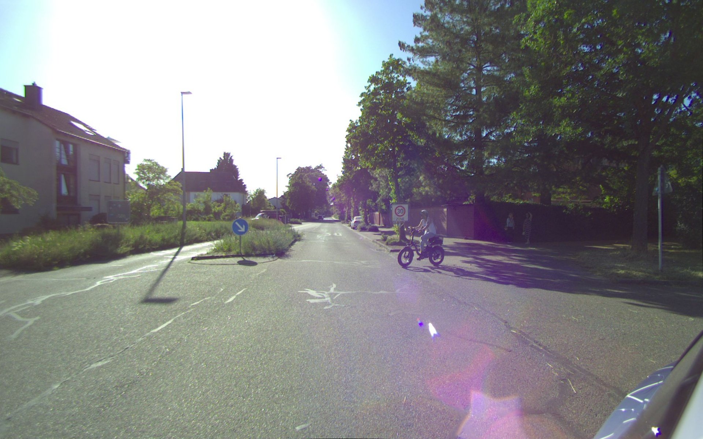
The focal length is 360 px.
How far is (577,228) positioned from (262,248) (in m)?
20.3

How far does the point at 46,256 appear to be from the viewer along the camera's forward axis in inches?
426

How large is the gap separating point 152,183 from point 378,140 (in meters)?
22.3

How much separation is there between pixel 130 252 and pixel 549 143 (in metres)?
19.1

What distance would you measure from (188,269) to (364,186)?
26.0 m

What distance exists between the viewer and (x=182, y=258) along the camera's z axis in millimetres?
12359

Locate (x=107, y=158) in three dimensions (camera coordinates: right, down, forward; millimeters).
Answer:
(-18375, -4169, 27937)

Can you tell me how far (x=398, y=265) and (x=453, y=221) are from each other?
12.2 metres

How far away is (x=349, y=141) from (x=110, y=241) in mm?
10796

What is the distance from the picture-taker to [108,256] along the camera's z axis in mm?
13024

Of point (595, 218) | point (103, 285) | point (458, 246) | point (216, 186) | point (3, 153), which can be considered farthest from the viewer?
point (216, 186)

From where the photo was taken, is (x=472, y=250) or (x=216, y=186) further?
(x=216, y=186)

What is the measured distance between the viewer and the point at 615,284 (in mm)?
8360

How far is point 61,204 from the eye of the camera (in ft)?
75.8

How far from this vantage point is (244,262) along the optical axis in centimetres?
1103

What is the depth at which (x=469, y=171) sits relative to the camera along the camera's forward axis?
723 inches

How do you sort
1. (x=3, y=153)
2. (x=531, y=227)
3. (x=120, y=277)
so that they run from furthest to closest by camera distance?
(x=3, y=153), (x=531, y=227), (x=120, y=277)

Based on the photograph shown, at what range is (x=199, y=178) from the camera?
260 ft

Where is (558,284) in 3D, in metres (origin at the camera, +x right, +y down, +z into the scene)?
(4.84, 1.51, 8.32)

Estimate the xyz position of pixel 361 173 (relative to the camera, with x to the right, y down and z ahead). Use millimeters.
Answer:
(1446, -3868, 35210)

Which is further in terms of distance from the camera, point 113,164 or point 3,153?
point 113,164

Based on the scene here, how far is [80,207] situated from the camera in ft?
76.7

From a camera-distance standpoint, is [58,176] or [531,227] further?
[58,176]
